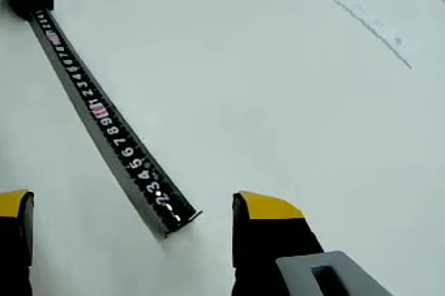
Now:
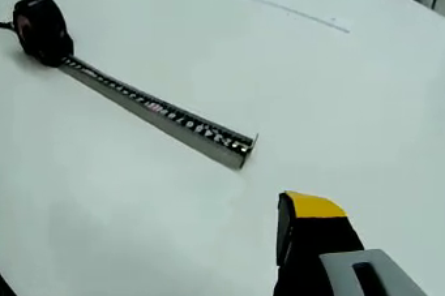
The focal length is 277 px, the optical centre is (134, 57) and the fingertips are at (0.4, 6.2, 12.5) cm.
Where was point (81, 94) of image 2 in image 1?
[34, 62]
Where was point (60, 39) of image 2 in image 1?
out of view
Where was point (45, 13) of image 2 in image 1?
out of view
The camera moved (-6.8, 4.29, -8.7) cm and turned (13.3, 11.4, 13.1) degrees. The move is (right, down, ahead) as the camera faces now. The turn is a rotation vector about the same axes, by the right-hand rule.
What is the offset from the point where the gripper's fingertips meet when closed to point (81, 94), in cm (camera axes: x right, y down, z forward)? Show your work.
In image 1: (34, 62)
Lens distortion: small
Without the rotation = (34, 62) rotated by (-13.3, -11.4, -13.1) degrees = (-28, 165)
Shift in x = -28 - 81 = -109 px
Pixels from centre = -28 - 134 = -162 px
Depth = (focal length * move right - pixels from centre * move ahead) / shift = (277 * (-6.8) - (-162) * (-8.7)) / (-109) = (-1883.6 - 1409.4) / (-109) = -3293 / (-109) = 30.2 cm
Right of the camera = (x - centre x) * depth / focal length = (81 - 134) * 30.2 / 277 = -5.8 cm
Down from the camera = (y - centre y) * depth / focal length = (94 - 57) * 30.2 / 277 = 4.0 cm
From the fingertips = (right, down, depth) - fingertips = (-5.8, 4.0, 30.2) - (0.4, 6.2, 12.5) = (-6.2, -2.2, 17.7) cm
If I closed now, would that point be between the fingertips? no
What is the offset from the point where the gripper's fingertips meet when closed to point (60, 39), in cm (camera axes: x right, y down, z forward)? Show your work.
In image 1: out of view, so can't triangulate
Depth ≈ 34.7 cm
Right of the camera = (x - centre x) * depth / focal length = (60 - 134) * 34.7 / 277 = -9.3 cm
Down from the camera = (y - centre y) * depth / focal length = (39 - 57) * 34.7 / 277 = -2.3 cm
From the fingertips = (right, down, depth) - fingertips = (-9.3, -2.3, 34.7) - (0.4, 6.2, 12.5) = (-9.7, -8.5, 22.2) cm
If I closed now, would that point be between the fingertips? no
